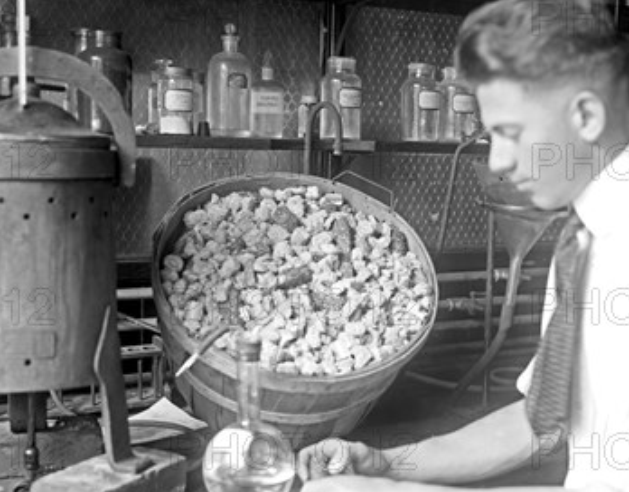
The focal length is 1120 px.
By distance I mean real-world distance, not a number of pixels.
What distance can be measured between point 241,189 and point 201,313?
0.34m

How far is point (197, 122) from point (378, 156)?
1.95ft

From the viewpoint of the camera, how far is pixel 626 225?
55.6 inches

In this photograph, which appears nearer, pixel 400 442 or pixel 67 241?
pixel 67 241

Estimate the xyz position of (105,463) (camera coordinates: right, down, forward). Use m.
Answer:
(-0.30, 0.32, 1.64)

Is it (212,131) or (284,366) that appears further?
(212,131)

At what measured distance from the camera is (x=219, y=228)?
196 centimetres

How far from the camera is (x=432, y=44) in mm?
2924

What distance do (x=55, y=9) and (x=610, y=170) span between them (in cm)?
143

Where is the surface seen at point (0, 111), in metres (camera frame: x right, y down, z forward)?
(-0.45, -0.19, 1.63)

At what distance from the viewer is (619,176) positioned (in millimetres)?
1422

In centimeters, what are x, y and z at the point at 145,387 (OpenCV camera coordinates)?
(-37, 31, 244)

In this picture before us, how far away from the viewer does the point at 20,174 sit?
61.9 inches

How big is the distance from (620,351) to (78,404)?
1.25 meters

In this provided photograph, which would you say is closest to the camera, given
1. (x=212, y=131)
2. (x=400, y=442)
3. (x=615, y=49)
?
(x=615, y=49)

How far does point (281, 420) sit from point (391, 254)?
0.42m

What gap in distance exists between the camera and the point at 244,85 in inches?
98.9

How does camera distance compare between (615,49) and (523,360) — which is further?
(523,360)

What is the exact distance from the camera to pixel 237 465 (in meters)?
1.66

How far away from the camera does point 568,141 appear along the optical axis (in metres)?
1.41

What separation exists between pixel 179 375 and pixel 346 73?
42.7 inches

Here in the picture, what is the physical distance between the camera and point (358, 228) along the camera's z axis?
2.05m

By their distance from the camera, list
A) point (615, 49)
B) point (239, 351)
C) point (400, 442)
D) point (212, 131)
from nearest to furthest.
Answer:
point (615, 49) → point (239, 351) → point (400, 442) → point (212, 131)
